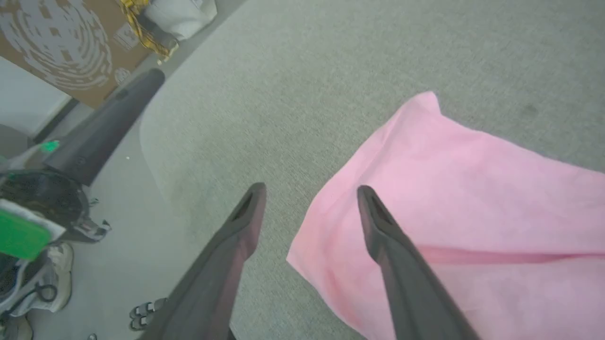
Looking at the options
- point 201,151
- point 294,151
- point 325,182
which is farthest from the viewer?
point 201,151

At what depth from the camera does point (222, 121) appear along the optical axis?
0.930ft

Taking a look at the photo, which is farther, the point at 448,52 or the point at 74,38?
the point at 74,38

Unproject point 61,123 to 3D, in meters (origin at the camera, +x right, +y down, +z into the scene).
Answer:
(-1.498, -0.282, 1.388)

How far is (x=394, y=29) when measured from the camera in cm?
23.0

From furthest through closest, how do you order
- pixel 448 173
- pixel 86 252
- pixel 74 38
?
pixel 74 38
pixel 86 252
pixel 448 173

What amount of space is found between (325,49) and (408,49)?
0.09m

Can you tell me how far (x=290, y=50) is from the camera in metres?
0.28

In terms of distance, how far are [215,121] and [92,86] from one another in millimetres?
1482

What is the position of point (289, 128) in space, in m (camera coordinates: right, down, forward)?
(-0.013, -0.041, 0.234)

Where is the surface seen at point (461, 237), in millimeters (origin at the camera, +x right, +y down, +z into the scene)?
(95, 41, 138)

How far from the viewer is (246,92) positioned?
283 mm

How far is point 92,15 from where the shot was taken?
108.8 centimetres

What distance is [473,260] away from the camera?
0.13 metres

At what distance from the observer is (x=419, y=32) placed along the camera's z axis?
0.712ft

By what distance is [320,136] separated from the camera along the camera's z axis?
21.5 cm

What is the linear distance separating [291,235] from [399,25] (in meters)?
0.23

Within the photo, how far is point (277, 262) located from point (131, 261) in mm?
887

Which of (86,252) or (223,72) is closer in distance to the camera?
(223,72)

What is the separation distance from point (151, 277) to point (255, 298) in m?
0.74

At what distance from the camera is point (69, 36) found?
107.2cm

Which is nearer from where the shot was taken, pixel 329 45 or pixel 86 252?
pixel 329 45

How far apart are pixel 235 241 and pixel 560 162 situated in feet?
0.63
